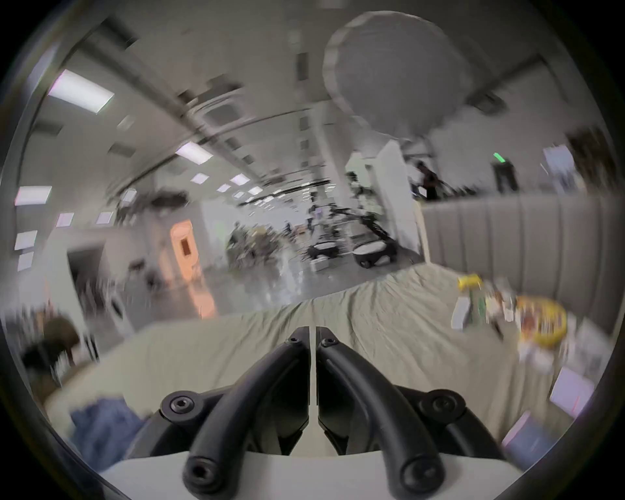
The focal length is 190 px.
Q1. Can you tell me whether the spot at <191, 208> or the spot at <366, 256> is closer to the camera?
[A] the spot at <191, 208> [B] the spot at <366, 256>
A1. B

Q2. Depth estimate for the spot at <198, 208>, please.
[A] 6.38 m [B] 3.42 m [C] 1.83 m [D] 0.98 m
A2. A

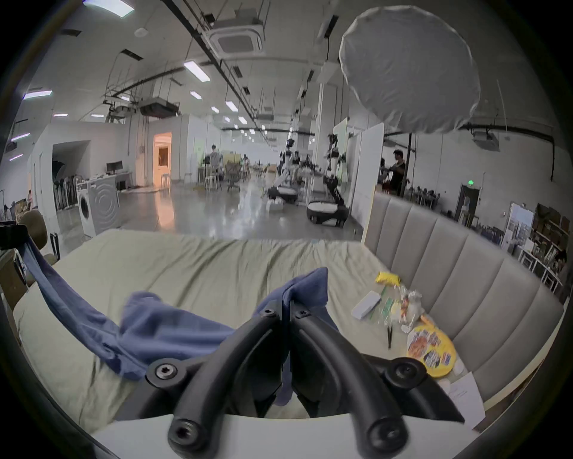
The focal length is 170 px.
Q3. Can you tell me whether the spot at <387, 99> or the spot at <281, 110> is closer to the camera?
[A] the spot at <281, 110> [B] the spot at <387, 99>
A3. B

Q4. Depth estimate for the spot at <345, 267>, please.
[A] 0.78 m [B] 0.27 m [C] 1.32 m [D] 0.46 m
A4. A

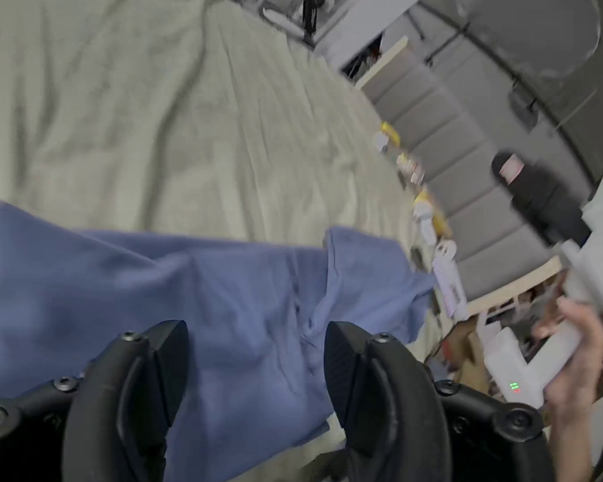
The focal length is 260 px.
Q5. Can you tell me whether the spot at <216, 150> or the spot at <118, 223> is closer to the camera?
[A] the spot at <216, 150> [B] the spot at <118, 223>
A5. B

Q6. Depth estimate for the spot at <55, 340>, please.
[A] 0.04 m [B] 0.08 m
A6. B

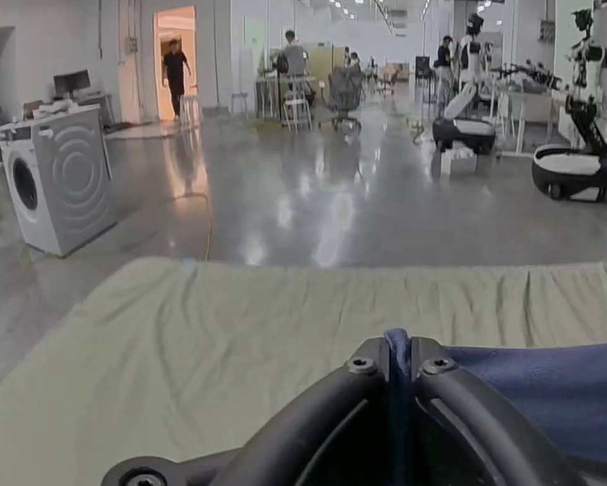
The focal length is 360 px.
Q7. Can you tell me whether the spot at <214, 407> or the spot at <231, 87> is closer to the camera?
[A] the spot at <231, 87> [B] the spot at <214, 407>
A7. B

Q8. Depth estimate for the spot at <396, 0>, please.
[A] 5.51 m [B] 3.58 m
A8. A

